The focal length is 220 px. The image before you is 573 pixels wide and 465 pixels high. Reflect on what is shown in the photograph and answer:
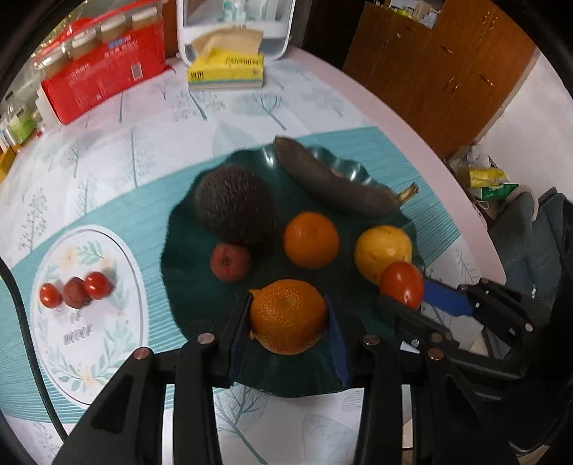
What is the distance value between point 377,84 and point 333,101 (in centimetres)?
169.4

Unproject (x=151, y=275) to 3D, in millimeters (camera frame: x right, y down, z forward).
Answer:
(-123, 30, 174)

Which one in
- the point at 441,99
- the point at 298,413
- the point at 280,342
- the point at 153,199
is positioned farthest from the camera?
the point at 441,99

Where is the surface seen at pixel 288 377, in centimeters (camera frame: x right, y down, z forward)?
(0.2, 9.9, 14.1)

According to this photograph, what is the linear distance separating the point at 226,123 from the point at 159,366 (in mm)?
300

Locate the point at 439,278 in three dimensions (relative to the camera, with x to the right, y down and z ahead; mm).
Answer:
(188, 44, 218)

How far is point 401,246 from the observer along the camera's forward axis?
0.160 meters

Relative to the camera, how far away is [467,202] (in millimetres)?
295

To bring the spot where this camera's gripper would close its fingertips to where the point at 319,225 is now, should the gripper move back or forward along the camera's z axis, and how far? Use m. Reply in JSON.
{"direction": "forward", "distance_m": 0.039}

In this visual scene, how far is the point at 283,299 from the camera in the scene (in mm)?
99

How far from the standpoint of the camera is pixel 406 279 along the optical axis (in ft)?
0.390

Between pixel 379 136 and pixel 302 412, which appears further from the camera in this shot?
pixel 379 136

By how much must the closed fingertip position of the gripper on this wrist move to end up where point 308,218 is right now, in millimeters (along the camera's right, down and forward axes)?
(19, -53, 41)

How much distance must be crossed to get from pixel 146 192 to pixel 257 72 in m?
0.267

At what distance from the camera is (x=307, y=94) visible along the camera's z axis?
33.7cm

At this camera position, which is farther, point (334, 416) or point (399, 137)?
point (399, 137)

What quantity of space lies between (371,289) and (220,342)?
0.505 feet

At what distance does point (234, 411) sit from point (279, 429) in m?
0.041

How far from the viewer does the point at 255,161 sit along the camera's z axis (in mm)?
216

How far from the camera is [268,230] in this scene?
0.167m

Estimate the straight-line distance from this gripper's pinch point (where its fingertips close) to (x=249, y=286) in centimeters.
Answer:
5.7

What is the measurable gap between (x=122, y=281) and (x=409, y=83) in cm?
195.4

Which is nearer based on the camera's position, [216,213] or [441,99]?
[216,213]

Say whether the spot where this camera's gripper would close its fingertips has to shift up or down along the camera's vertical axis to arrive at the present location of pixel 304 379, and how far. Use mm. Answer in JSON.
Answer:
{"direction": "down", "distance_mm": 67}

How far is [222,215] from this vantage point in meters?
0.151

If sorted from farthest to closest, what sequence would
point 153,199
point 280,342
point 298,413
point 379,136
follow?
point 379,136
point 153,199
point 298,413
point 280,342

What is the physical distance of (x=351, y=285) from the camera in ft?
0.624
